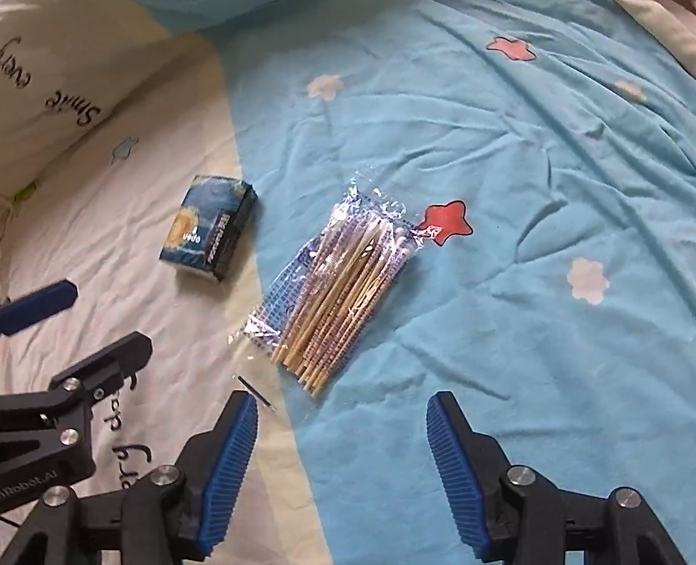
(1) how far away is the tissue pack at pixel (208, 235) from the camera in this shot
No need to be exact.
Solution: Approx. 22 cm.
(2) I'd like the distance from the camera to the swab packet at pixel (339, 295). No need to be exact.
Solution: Approx. 20 cm.
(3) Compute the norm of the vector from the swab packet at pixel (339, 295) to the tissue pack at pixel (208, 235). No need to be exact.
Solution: Approx. 9 cm.
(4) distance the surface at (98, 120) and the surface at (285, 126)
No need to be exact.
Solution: Approx. 24 cm.
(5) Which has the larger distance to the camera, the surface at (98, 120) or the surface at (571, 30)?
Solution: The surface at (98, 120).
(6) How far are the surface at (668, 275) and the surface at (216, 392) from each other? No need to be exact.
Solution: Approx. 27 cm.
